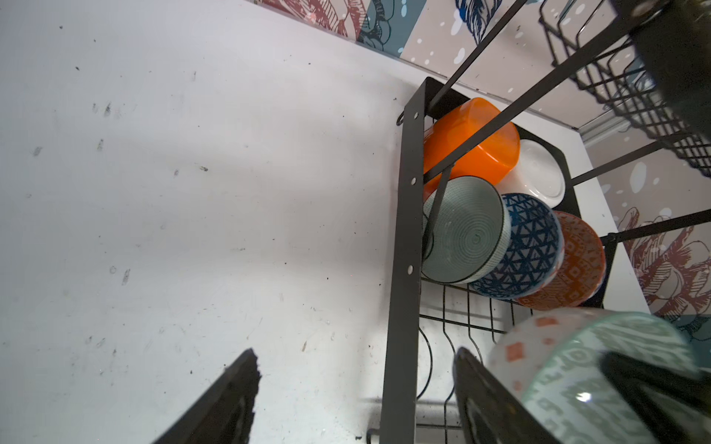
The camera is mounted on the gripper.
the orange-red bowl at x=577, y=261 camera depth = 29 centimetres
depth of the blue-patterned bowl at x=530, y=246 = 26 centimetres
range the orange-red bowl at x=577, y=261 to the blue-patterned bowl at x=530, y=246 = 8 centimetres
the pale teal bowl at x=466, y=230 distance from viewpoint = 26 centimetres
